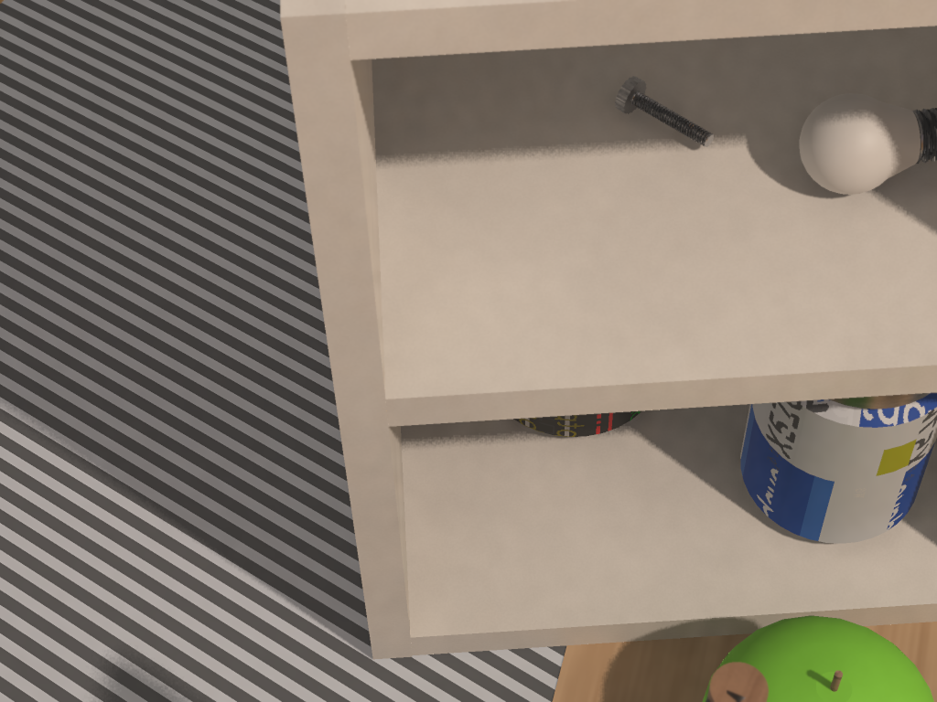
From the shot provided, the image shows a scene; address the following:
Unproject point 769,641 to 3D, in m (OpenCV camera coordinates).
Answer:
(0.098, 0.095, 0.586)

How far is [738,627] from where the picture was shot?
0.65 m

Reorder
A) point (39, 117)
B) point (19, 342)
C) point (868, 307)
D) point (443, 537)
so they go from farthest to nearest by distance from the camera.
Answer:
point (39, 117), point (19, 342), point (443, 537), point (868, 307)

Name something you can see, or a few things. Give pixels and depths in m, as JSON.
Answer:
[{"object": "bolt", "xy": [638, 99], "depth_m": 0.578}]

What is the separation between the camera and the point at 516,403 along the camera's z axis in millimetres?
527

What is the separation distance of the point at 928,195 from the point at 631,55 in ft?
0.36

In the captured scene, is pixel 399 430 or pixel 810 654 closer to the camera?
pixel 810 654

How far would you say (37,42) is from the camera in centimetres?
84.7

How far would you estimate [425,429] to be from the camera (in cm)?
69.6

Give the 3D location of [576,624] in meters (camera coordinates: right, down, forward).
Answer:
(0.039, 0.099, 0.646)

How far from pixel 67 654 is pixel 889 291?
326mm

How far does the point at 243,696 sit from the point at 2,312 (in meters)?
0.21

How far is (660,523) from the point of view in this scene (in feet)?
2.20

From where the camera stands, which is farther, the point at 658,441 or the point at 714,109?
the point at 658,441

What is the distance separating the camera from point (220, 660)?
25.85 inches

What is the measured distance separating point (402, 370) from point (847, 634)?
0.577ft

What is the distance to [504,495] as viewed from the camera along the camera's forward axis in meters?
0.68

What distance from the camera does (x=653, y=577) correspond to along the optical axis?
25.84 inches
